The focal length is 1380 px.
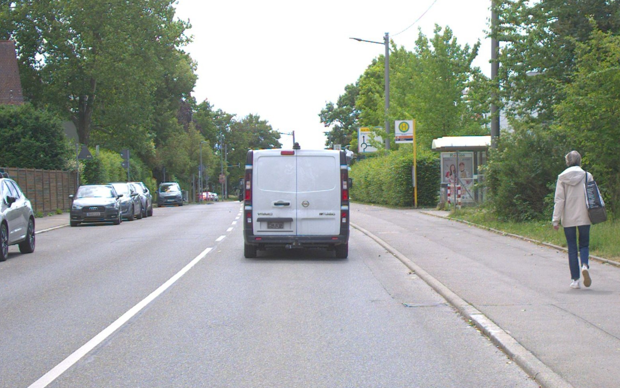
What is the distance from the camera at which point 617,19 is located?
34.4 meters

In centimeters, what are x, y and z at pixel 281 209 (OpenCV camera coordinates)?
(-48, 26, 2316)

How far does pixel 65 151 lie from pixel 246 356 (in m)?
56.6

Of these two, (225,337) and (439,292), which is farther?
(439,292)

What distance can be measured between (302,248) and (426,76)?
46.8m

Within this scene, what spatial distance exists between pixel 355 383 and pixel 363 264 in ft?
42.8

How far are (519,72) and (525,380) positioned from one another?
29.0 m

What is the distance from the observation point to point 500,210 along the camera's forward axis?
3943 centimetres

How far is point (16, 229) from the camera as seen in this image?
26.6 metres

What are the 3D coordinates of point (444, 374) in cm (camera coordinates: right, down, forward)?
(103, 137, 1050)

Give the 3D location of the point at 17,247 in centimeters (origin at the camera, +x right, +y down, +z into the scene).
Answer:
(-564, 102, 2663)

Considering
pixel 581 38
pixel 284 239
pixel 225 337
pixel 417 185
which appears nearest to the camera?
pixel 225 337

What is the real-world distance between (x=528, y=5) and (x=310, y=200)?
17.6 metres

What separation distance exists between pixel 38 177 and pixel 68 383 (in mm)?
45525

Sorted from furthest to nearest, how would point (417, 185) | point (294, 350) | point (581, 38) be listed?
point (417, 185) > point (581, 38) > point (294, 350)

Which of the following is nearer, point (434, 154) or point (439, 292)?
point (439, 292)

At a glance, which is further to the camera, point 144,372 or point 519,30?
point 519,30

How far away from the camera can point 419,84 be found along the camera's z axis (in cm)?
6843

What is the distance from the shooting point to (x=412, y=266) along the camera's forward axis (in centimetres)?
2248

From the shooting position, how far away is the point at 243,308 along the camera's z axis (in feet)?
50.8

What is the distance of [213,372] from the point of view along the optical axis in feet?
34.7

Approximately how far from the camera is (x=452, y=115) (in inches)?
2391

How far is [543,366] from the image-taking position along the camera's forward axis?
10551mm
